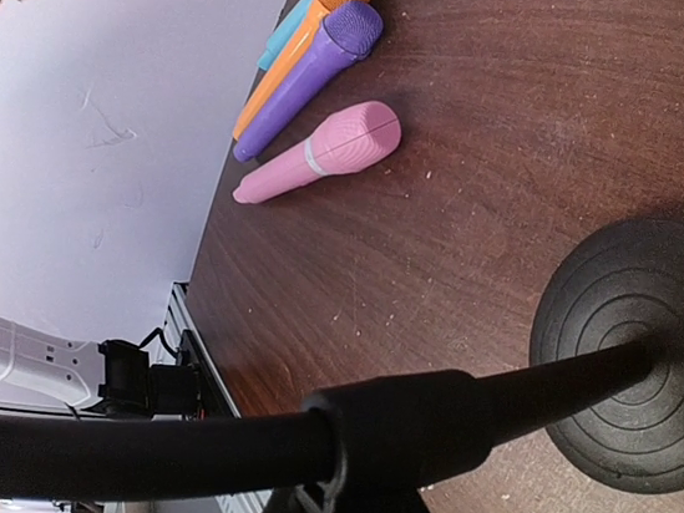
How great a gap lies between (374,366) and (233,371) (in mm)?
220

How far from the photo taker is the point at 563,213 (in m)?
0.188

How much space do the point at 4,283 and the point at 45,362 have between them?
303 mm

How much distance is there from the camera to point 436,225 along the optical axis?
0.830 feet

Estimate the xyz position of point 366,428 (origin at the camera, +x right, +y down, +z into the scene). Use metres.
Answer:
(0.004, 0.026, 0.061)

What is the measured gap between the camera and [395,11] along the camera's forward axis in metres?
0.314

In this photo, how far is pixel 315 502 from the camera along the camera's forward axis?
0.065 metres

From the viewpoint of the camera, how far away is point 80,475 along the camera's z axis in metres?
0.044

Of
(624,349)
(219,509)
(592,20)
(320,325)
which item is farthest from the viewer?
(219,509)

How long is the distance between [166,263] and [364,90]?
453mm

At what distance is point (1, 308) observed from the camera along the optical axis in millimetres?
519

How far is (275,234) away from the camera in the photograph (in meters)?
0.407

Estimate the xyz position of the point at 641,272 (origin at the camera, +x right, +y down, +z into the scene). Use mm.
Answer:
(112, 6, 131)

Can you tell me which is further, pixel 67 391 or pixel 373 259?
pixel 67 391

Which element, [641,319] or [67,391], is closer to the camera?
[641,319]

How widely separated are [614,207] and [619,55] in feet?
0.268

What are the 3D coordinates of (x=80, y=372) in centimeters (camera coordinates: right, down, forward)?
(-26.3, 11.8, 35.9)

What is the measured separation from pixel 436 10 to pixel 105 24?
43.9 centimetres

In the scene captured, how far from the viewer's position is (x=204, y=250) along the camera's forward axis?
0.564m

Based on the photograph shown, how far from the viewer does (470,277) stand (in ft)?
0.748

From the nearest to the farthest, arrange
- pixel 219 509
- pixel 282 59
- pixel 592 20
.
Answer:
1. pixel 592 20
2. pixel 282 59
3. pixel 219 509

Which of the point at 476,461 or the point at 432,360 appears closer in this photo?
the point at 476,461

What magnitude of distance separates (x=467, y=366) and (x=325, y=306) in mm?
137
